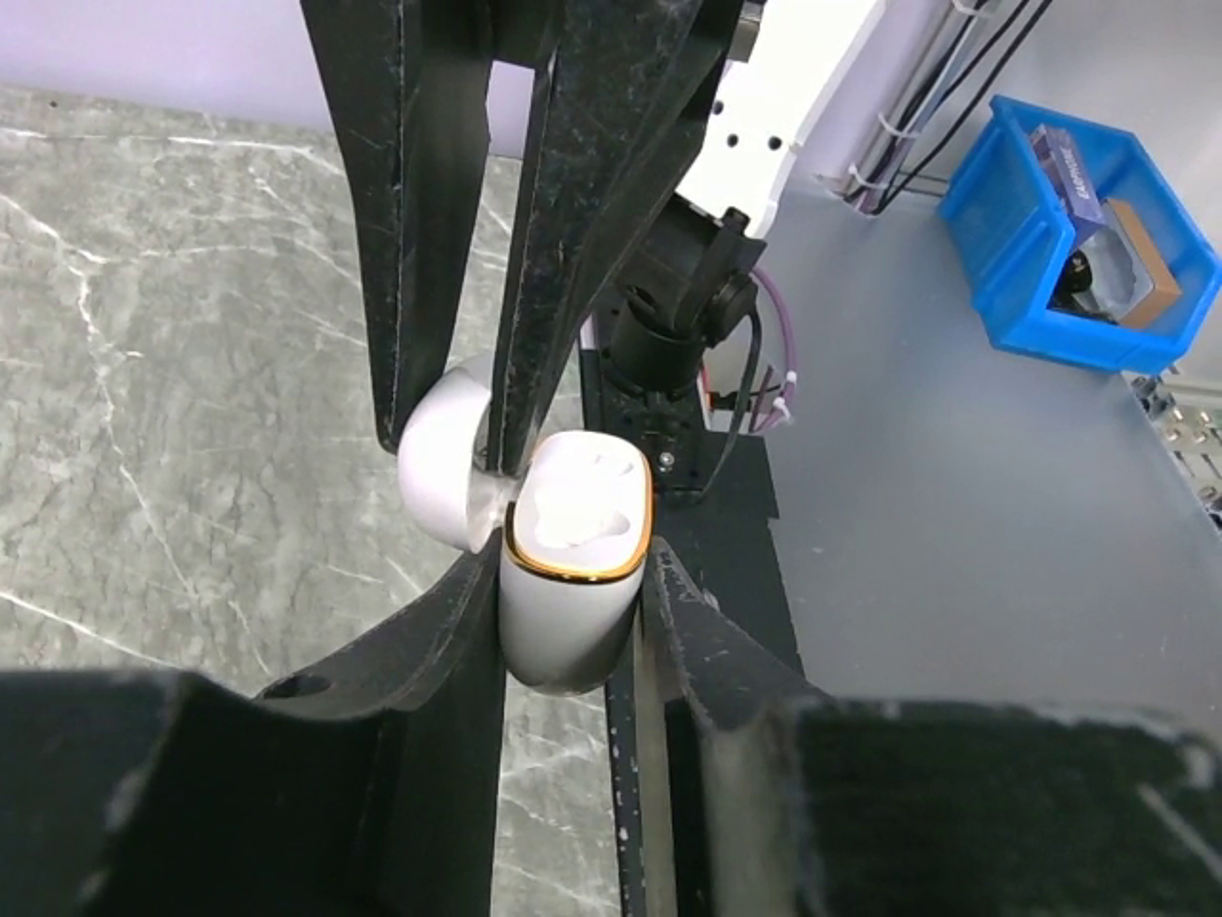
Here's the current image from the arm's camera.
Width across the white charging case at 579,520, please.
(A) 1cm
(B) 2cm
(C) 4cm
(B) 2cm

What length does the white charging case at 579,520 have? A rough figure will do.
4cm

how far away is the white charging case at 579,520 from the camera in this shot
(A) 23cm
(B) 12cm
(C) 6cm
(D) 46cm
(B) 12cm

